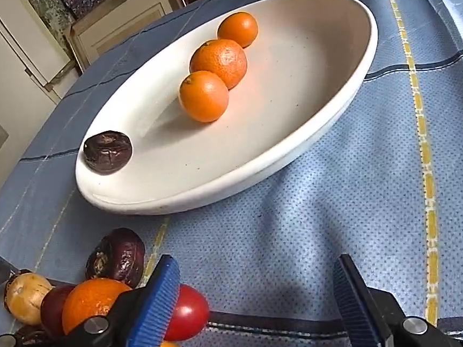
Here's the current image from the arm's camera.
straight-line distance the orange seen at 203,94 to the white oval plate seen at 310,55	0.090 m.
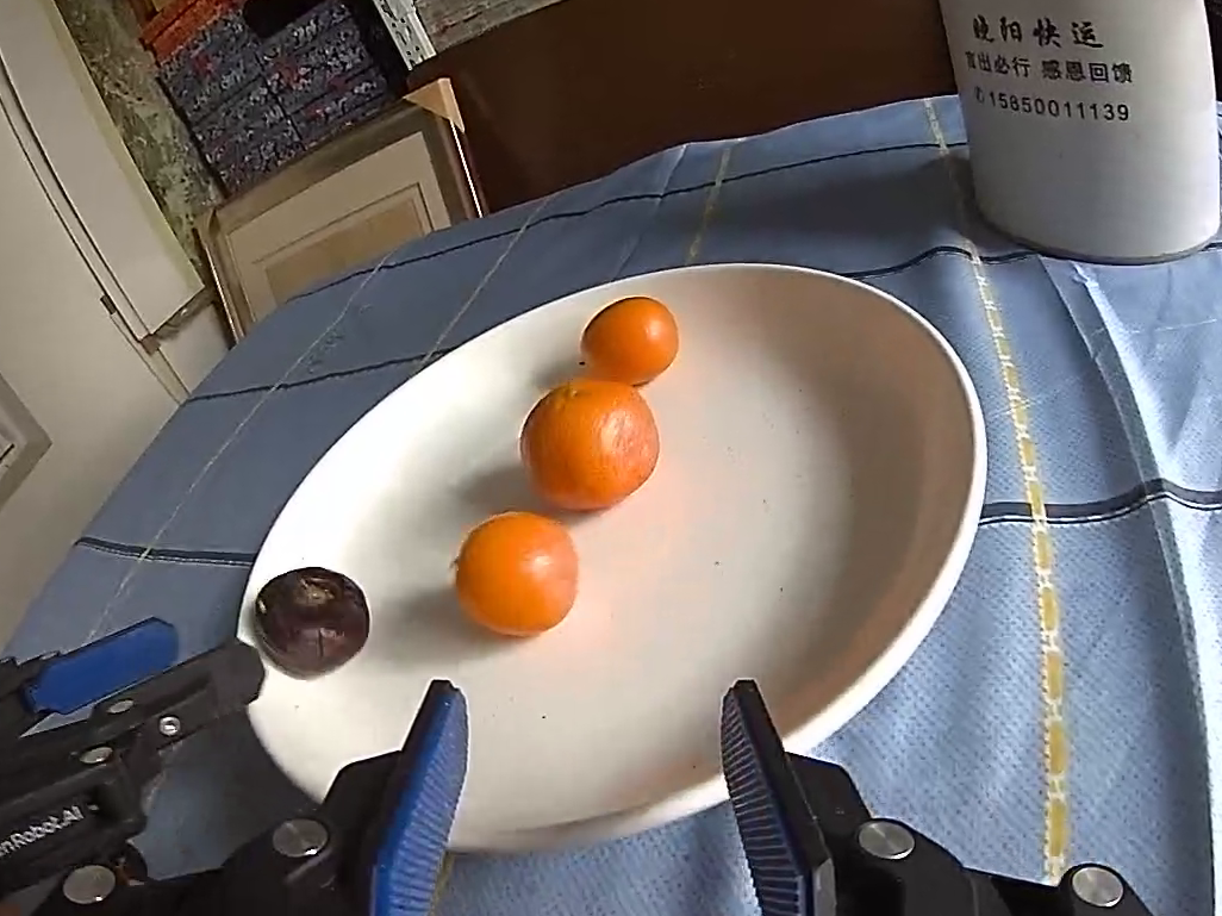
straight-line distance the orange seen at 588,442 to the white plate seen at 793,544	0.072 m.
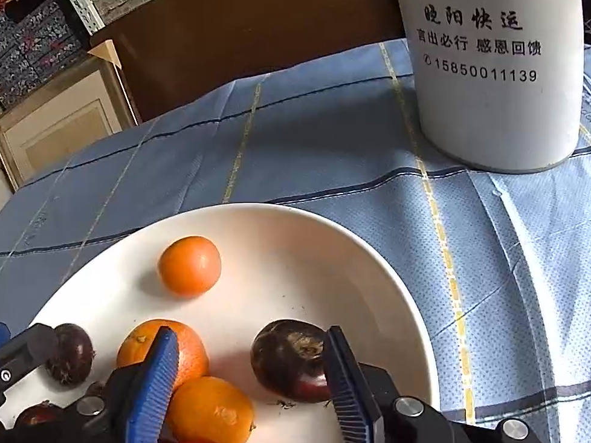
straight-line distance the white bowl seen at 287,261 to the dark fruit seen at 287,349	0.066 m.
